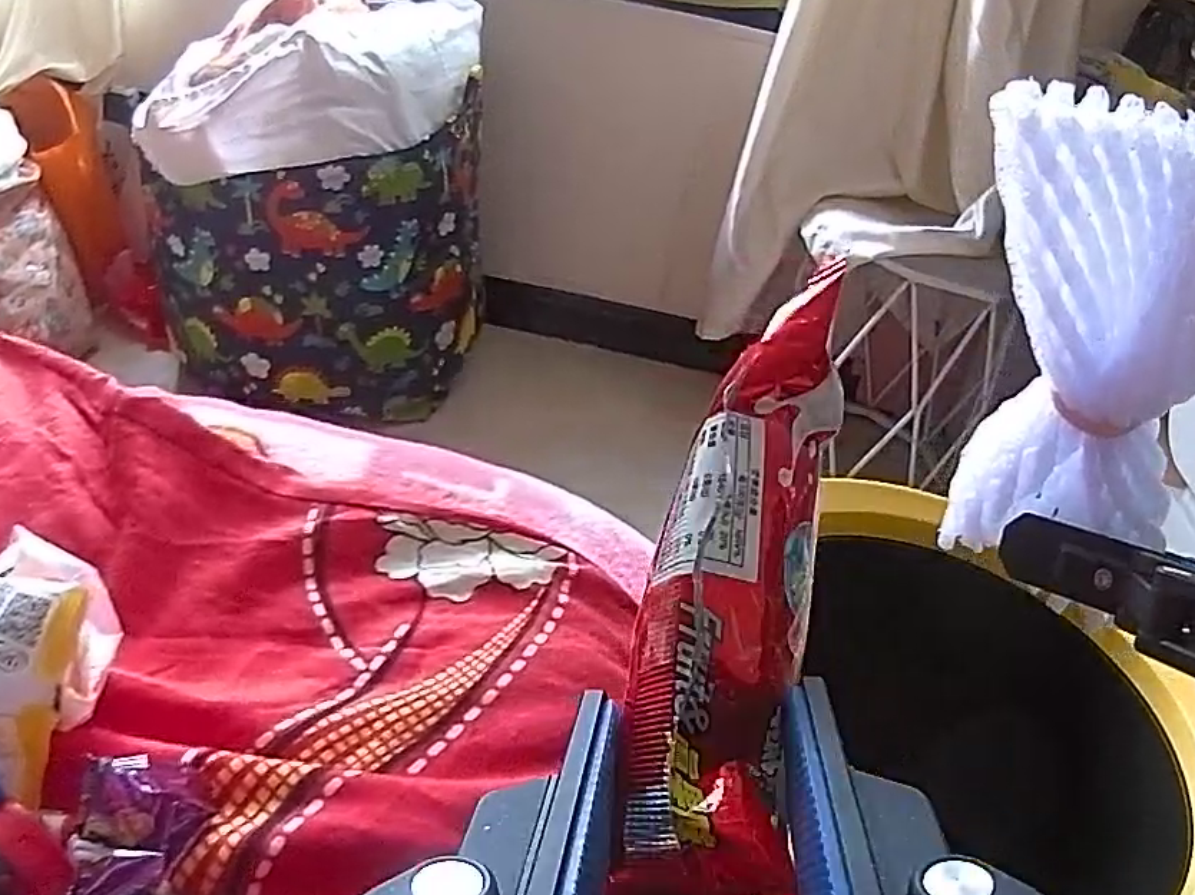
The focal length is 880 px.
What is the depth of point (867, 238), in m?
1.159
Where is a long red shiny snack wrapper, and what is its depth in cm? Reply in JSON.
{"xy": [737, 589], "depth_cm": 12.1}
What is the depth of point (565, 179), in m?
1.442
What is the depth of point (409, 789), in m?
0.255
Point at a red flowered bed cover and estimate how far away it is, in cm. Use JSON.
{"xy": [350, 632], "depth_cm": 31.5}
